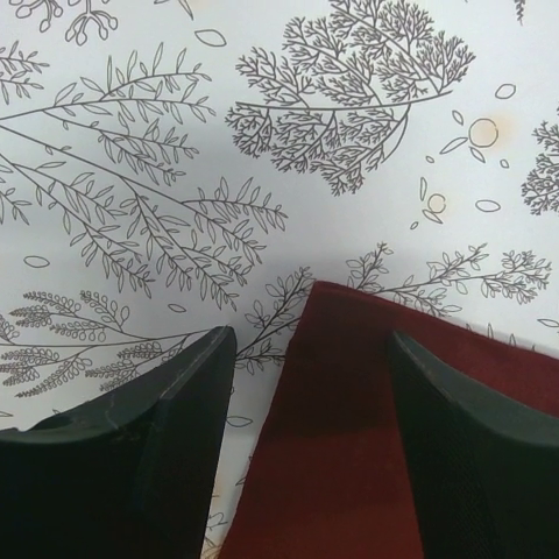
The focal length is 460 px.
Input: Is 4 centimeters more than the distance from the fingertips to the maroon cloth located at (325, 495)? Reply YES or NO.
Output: NO
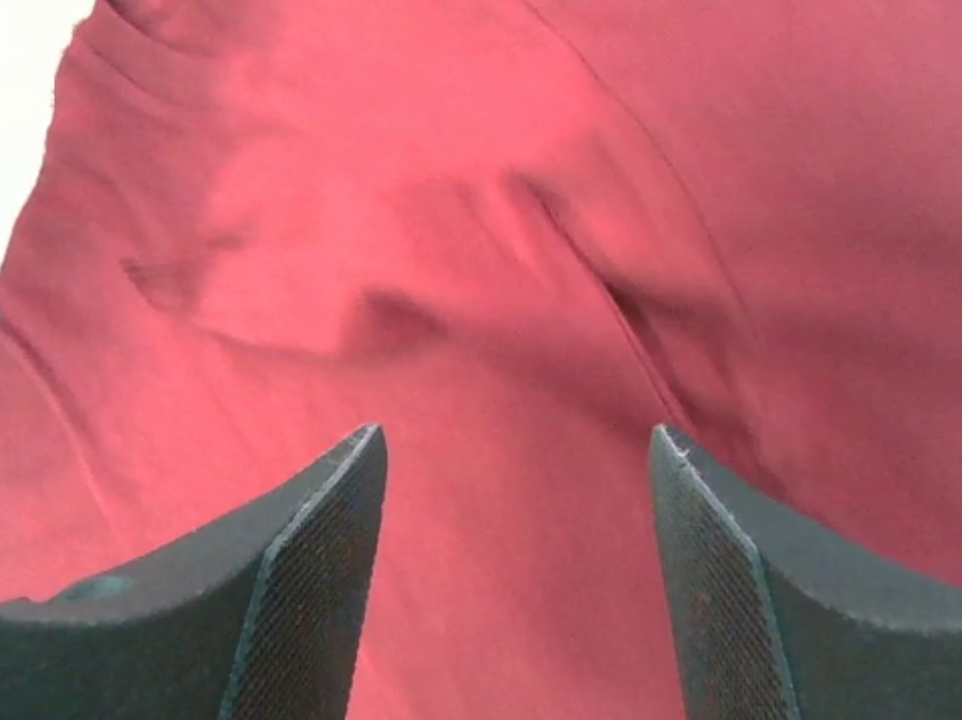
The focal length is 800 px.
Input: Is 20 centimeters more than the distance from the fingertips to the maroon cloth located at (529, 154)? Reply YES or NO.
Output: YES
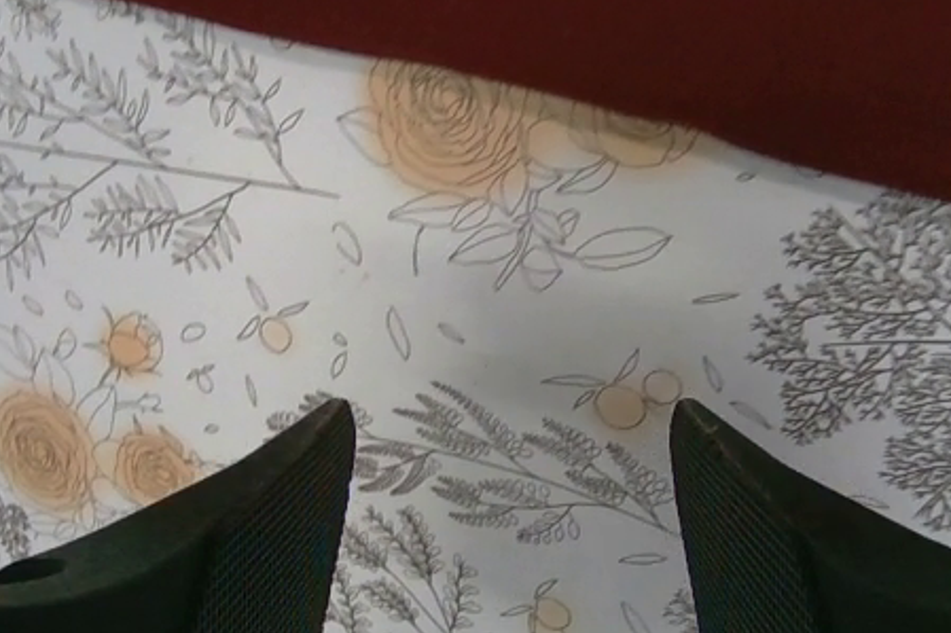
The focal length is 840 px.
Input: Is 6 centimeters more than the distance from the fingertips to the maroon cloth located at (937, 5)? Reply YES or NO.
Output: NO
